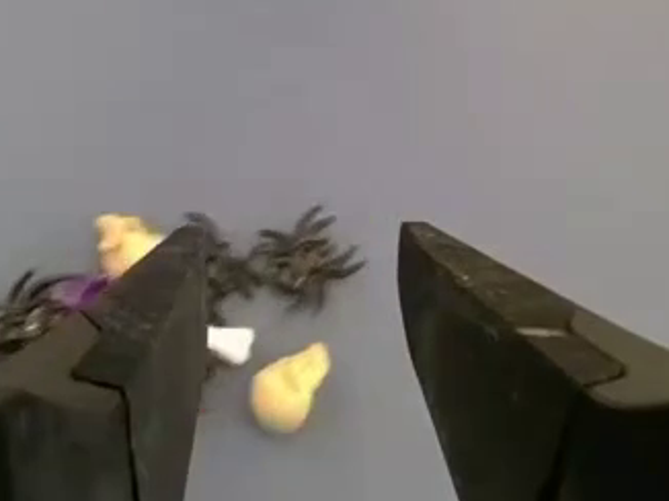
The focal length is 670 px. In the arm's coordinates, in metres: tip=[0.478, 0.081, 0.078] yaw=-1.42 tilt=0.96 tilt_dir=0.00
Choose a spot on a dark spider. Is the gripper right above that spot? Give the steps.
Dark spider: pixel (300, 263)
Spot straight below the gripper: (219, 384)
Offset right in the picture ~ 0.022 m
Offset up in the picture ~ 0.034 m
Picture right, in the arm's axes = (cos(yaw), sin(yaw)) = (cos(-1.42), sin(-1.42)) = (0.150, -0.989)
Picture up, in the arm's axes = (-sin(yaw), cos(yaw)) = (0.989, 0.150)
Move = offset right * picture right + offset up * picture up = 0.022 * (0.150, -0.989) + 0.034 * (0.989, 0.150) = (0.037, -0.017) m
New position = tip + move = (0.478, 0.081) + (0.037, -0.017) = (0.515, 0.064) m
Distance to move = sqrt(0.037**2 + (-0.017)**2) = 0.041 m
Lined up (within 0.02 m)? 0.041 >= 0.02, so no
